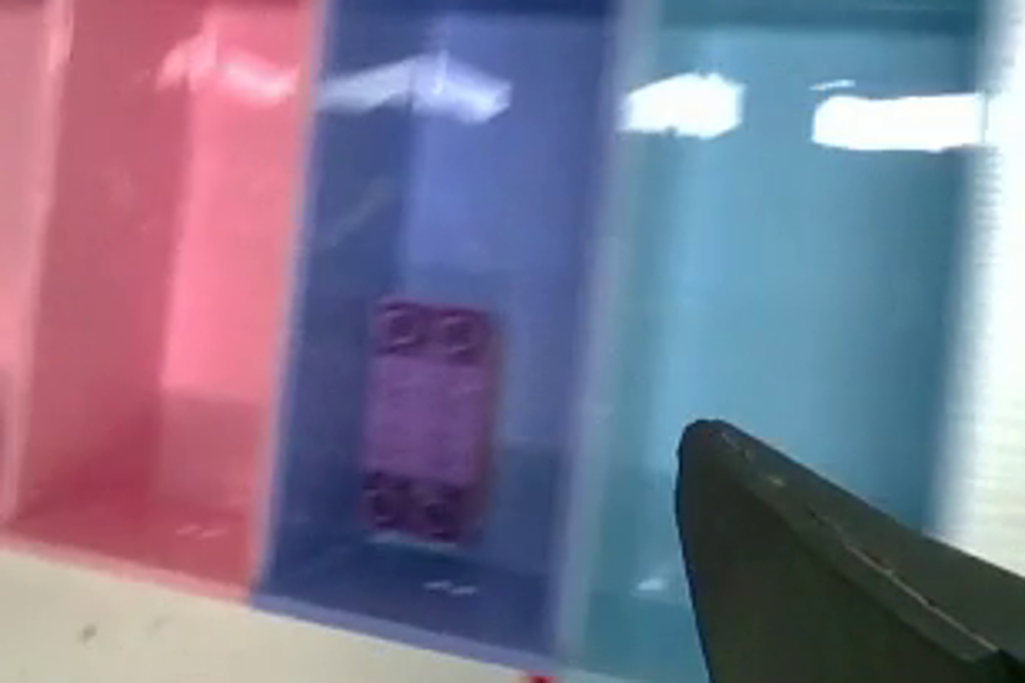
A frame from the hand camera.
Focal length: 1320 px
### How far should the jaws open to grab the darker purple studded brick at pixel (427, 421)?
~3.5 cm.

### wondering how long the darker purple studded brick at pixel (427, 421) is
~6.3 cm.

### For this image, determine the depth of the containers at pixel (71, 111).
~34.7 cm.

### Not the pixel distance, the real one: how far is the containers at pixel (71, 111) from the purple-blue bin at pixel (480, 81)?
~11.2 cm.

